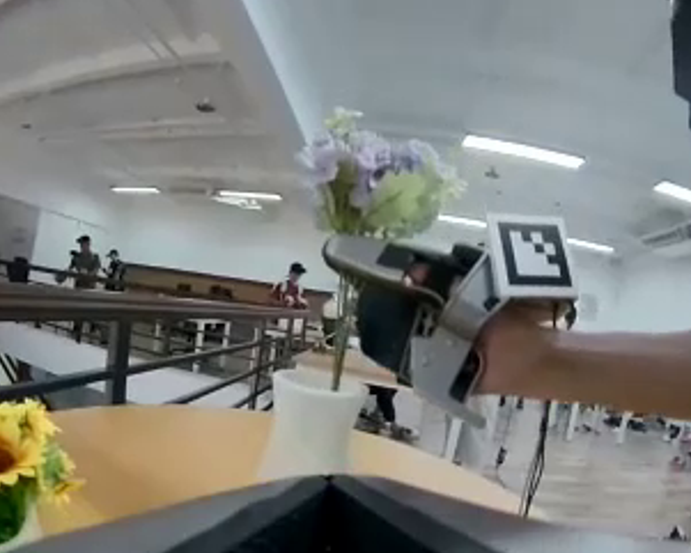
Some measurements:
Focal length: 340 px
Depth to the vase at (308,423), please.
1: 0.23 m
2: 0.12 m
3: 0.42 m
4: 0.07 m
1
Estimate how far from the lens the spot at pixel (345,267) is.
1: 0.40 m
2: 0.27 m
2
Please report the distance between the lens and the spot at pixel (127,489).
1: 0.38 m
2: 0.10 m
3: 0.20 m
1
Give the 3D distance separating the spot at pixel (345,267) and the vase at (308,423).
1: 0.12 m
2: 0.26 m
1
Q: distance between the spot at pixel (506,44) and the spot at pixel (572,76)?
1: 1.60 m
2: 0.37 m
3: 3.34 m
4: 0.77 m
4
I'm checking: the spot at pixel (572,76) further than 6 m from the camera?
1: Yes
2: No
2
